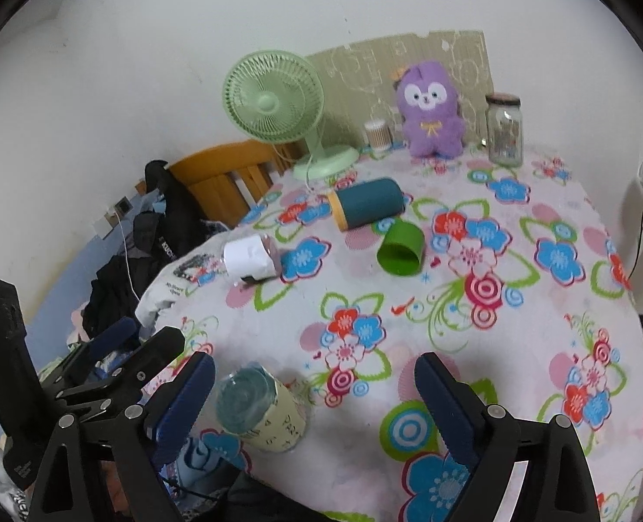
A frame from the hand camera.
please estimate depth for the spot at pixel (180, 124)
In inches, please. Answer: Around 32 inches
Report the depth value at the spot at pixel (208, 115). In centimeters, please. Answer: Around 75 centimeters
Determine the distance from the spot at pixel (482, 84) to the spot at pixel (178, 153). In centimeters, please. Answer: Around 107 centimeters
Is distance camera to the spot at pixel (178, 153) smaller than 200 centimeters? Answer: Yep
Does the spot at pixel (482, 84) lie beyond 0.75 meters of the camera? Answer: Nope
